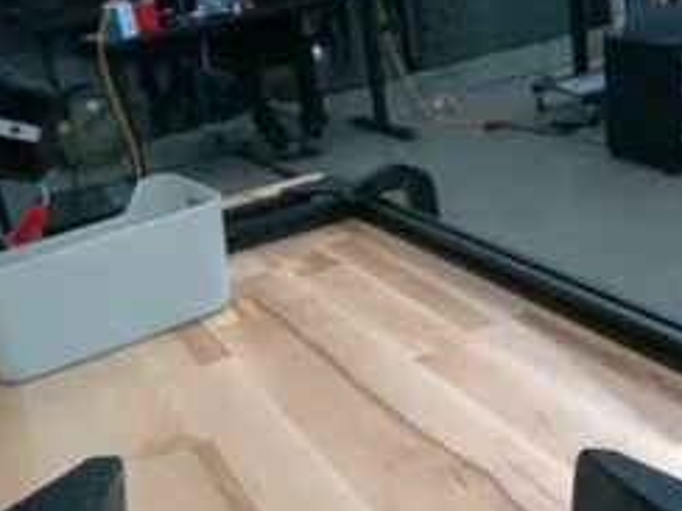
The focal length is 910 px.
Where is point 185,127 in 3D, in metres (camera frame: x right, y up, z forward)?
(-0.882, 0.716, 5.190)

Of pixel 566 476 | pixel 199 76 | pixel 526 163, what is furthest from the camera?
pixel 199 76

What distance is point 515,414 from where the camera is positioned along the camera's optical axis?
46.4 cm

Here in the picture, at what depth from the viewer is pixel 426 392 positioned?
0.501m

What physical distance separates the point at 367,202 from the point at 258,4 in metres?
3.891

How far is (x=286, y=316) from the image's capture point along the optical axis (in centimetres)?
63.4

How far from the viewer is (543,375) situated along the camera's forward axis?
0.498 meters

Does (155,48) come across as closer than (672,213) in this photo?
No

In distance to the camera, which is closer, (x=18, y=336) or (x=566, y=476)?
(x=566, y=476)

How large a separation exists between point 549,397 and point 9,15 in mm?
4610

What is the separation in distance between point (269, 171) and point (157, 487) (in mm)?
4107

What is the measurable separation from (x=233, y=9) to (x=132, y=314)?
3.972 meters

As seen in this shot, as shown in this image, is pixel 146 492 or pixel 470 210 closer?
pixel 146 492

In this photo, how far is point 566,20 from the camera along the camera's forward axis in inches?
223.98

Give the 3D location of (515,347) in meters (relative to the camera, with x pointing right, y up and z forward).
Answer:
(0.101, -0.055, 0.537)

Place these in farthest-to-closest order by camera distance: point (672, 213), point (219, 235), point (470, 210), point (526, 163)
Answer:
point (526, 163) → point (470, 210) → point (672, 213) → point (219, 235)

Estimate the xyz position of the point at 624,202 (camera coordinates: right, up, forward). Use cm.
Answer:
(100.1, 18.1, 334.1)

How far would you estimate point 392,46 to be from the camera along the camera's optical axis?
5.484 metres

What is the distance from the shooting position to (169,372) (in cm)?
57.7

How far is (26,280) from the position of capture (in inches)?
22.55

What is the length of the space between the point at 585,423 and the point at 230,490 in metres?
0.177

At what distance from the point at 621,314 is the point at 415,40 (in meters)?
5.107

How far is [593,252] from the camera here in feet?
9.631
